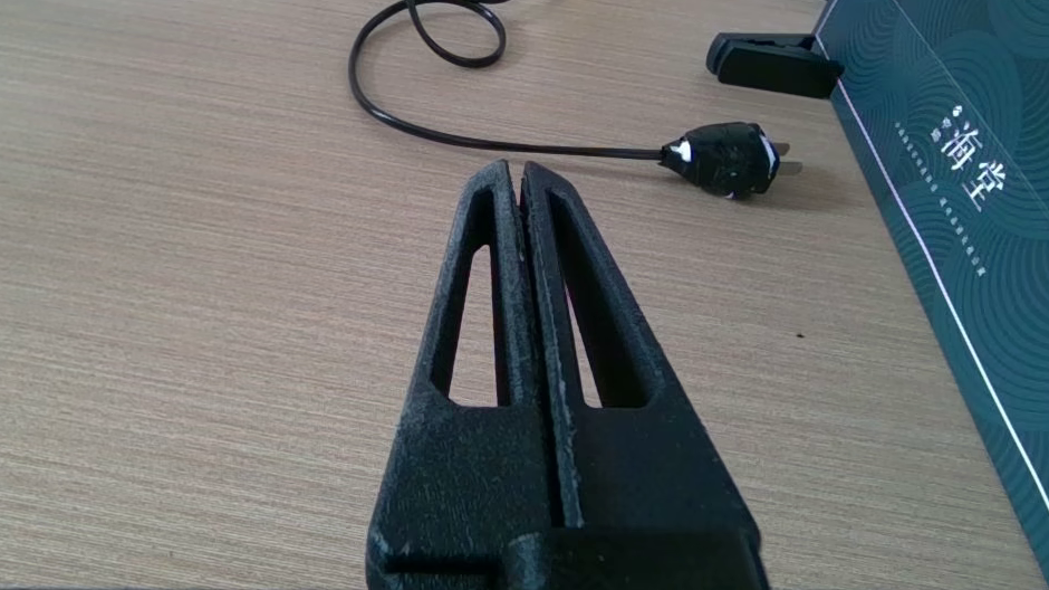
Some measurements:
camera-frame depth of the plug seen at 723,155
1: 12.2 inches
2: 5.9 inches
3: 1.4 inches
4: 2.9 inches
1
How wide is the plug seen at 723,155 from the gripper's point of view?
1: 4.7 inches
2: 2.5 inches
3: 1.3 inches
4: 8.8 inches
3
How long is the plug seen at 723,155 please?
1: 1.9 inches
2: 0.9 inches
1
